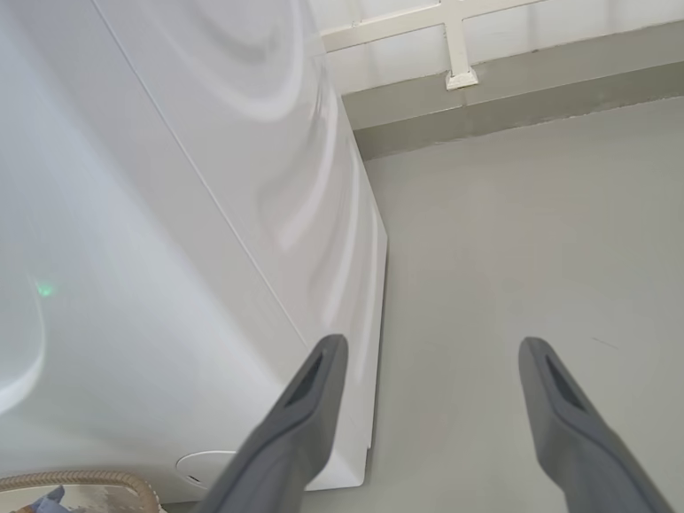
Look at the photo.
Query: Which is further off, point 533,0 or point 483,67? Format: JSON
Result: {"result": "point 483,67"}
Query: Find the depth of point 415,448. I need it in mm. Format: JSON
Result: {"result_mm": 445}
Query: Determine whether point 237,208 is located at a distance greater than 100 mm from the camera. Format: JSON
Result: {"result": true}
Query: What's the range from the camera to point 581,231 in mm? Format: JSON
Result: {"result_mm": 603}
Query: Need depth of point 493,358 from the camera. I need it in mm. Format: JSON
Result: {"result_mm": 493}
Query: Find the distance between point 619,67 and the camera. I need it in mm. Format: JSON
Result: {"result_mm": 805}
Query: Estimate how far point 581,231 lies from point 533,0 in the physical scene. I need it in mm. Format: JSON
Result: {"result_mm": 522}
